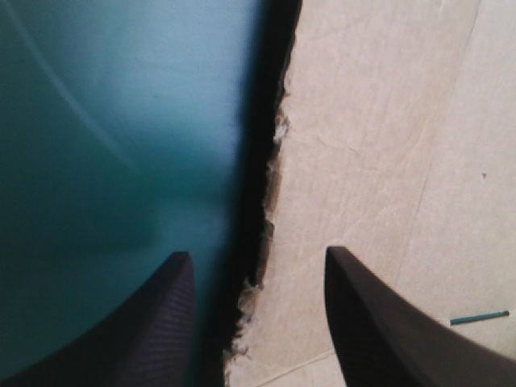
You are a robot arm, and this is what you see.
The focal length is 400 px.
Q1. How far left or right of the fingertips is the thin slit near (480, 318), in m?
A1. 0.144 m right

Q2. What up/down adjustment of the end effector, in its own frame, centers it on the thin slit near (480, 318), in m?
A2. 0.107 m down

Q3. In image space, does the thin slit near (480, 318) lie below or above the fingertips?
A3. below

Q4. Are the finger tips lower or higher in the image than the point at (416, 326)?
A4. higher

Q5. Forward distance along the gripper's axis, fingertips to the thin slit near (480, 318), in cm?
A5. 10.7 cm

